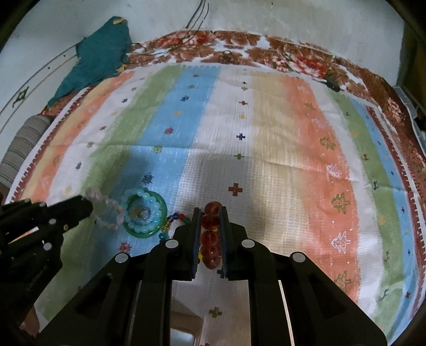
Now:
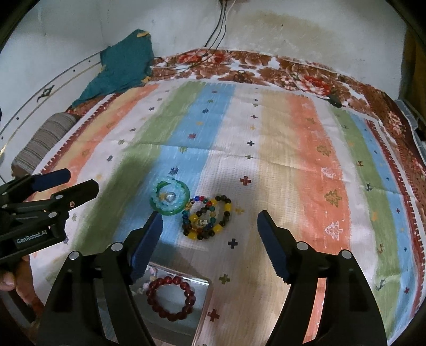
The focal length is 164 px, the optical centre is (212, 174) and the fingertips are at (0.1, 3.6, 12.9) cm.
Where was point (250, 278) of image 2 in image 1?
[246, 313]
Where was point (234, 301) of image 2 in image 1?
[229, 338]
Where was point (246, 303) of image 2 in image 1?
[241, 340]
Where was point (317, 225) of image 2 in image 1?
[323, 239]
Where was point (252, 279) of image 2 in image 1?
[248, 313]
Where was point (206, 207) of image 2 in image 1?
[188, 227]
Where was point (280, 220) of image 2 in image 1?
[280, 238]
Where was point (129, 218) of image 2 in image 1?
[100, 245]
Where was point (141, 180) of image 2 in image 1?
[110, 193]
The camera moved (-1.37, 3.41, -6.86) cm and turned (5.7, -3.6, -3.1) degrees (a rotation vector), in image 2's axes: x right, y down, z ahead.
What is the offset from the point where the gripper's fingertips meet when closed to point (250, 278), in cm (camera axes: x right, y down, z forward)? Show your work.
In image 1: (246, 313)
Lens distortion: too large to triangulate
Depth ~ 19.3 cm
Right of the camera ~ 5.4 cm
Down from the camera ~ 14.8 cm
Offset = (right, down, depth) - fingertips = (5.4, 14.8, 19.3) - (0.1, 3.6, 12.9) = (5.3, 11.2, 6.4) cm
Between the fingers? no
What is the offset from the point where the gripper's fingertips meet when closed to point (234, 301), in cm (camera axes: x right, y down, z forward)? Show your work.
In image 1: (229, 338)
Lens distortion: too large to triangulate
Depth ~ 17.2 cm
Right of the camera ~ 3.0 cm
Down from the camera ~ 17.3 cm
Offset = (right, down, depth) - fingertips = (3.0, 17.3, 17.2) - (0.1, 3.6, 12.9) = (2.9, 13.7, 4.3) cm
Between the fingers? no
